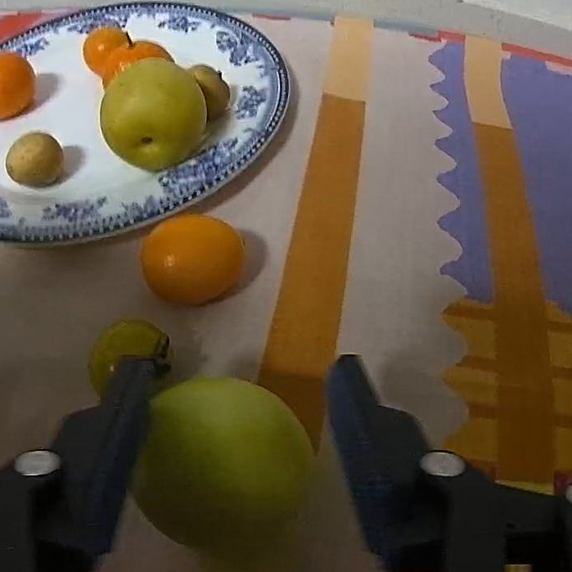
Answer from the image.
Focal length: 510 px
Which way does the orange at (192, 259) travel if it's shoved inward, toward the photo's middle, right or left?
right

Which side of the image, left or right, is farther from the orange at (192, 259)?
right

